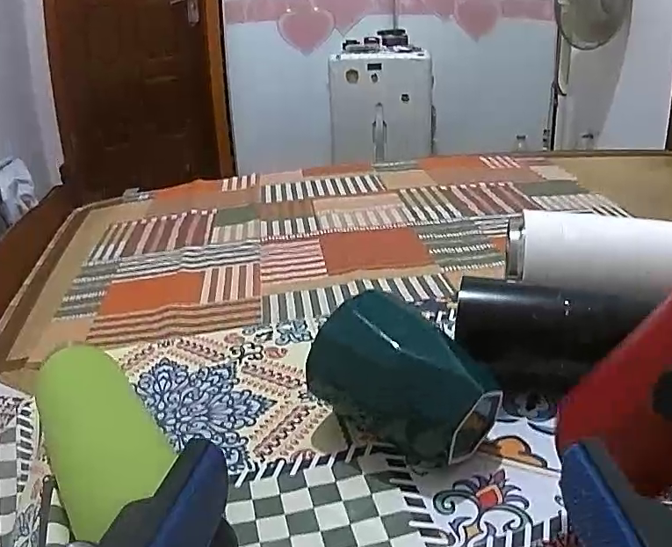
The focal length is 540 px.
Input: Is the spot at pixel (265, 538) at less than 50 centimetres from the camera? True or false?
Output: True
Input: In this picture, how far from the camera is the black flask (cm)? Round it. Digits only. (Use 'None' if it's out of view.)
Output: 28
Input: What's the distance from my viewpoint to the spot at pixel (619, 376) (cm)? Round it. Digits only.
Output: 17
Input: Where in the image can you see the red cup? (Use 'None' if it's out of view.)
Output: (669, 338)
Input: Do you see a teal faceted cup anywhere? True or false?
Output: True
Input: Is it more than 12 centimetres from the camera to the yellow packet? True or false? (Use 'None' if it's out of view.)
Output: None
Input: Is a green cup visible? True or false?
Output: True
